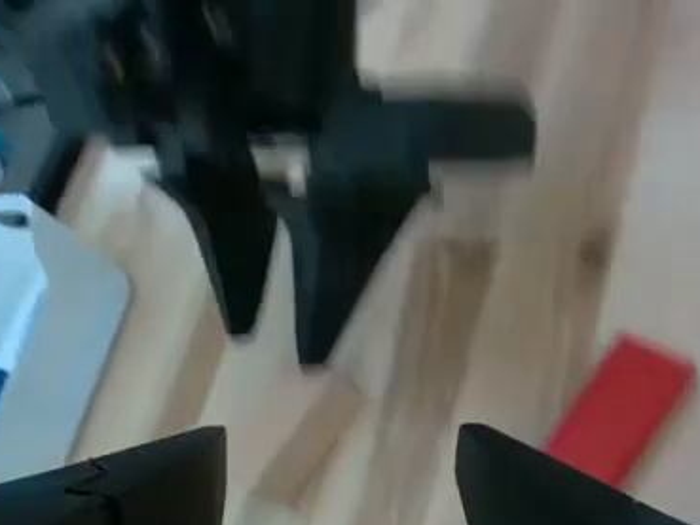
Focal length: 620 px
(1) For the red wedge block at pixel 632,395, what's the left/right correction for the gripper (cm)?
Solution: Looks like 10.6 centimeters to the right.
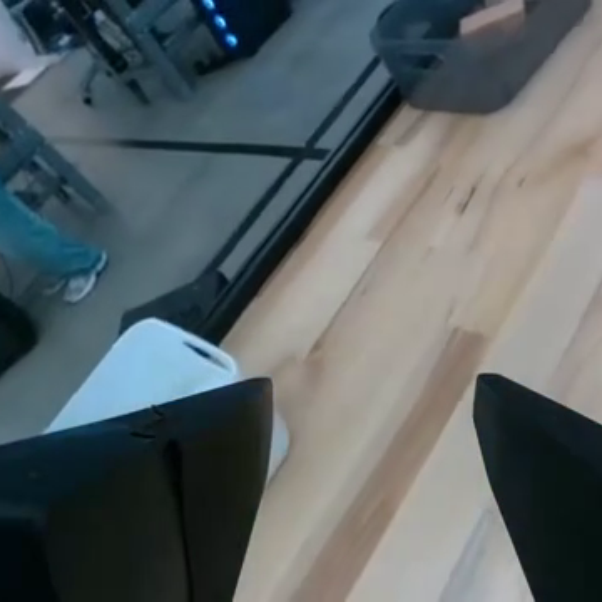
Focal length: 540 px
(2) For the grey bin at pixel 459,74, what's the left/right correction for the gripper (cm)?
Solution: Looks like 11.1 centimeters to the right.
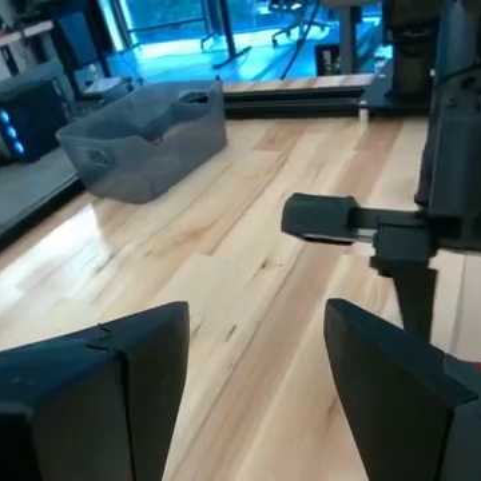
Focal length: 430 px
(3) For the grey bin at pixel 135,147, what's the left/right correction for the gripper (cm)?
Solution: Looks like 9.9 centimeters to the left.
